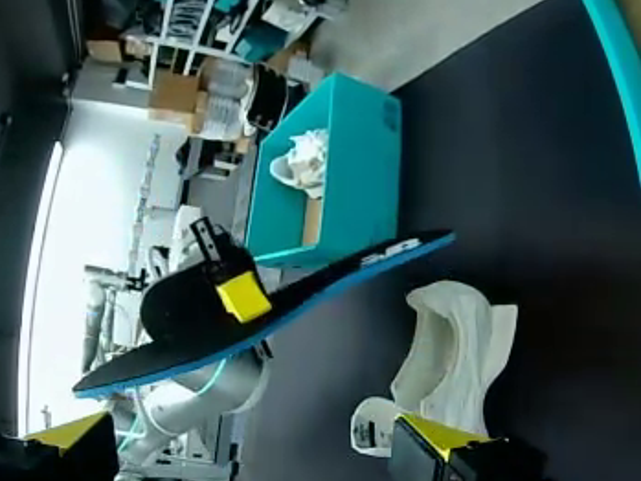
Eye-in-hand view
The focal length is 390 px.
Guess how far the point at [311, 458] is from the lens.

68.5 centimetres.

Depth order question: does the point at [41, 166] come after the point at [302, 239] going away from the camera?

Yes.

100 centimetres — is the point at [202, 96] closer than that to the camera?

No.

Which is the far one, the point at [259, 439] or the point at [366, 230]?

The point at [259, 439].

